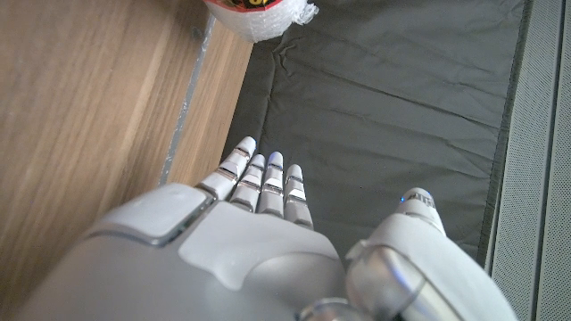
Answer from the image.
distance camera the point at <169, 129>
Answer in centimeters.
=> Around 23.7 centimeters
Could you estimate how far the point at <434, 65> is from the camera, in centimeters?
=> Around 62.7 centimeters
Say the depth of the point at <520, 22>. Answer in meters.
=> Around 0.685 meters
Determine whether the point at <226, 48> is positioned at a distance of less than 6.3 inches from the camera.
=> No
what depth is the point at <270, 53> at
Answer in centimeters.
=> Around 55.5 centimeters
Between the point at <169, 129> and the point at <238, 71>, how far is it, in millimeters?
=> Around 297 millimeters
